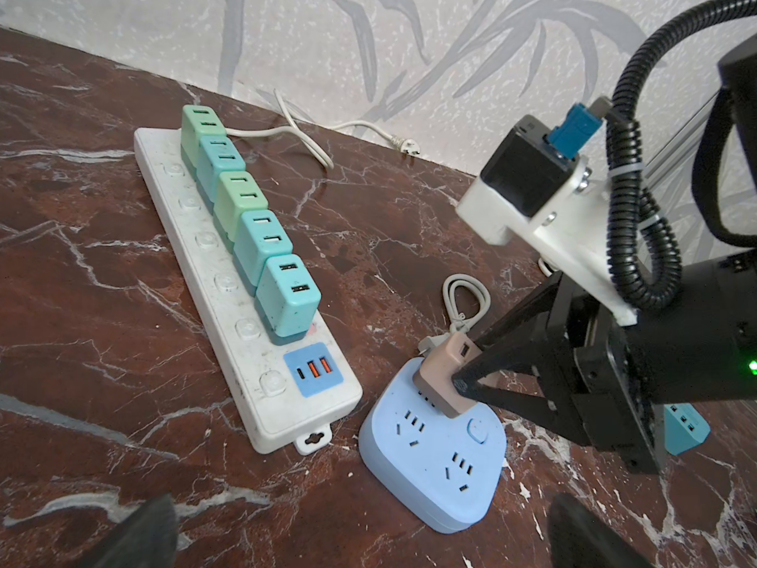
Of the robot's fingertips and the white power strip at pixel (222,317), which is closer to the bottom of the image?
The robot's fingertips are closer to the bottom edge than the white power strip at pixel (222,317).
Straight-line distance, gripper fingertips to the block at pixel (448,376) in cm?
Something like 16.8 centimetres.
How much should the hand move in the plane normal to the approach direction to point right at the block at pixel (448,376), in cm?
The in-plane displacement from the gripper axis to the block at pixel (448,376) amounts to 6.1 centimetres to the right and 6.6 centimetres down.
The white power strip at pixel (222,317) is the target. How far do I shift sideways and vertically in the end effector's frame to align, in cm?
Shift 9.4 centimetres to the left and 3.8 centimetres down.
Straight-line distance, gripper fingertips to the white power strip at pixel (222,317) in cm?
Something like 19.7 centimetres.
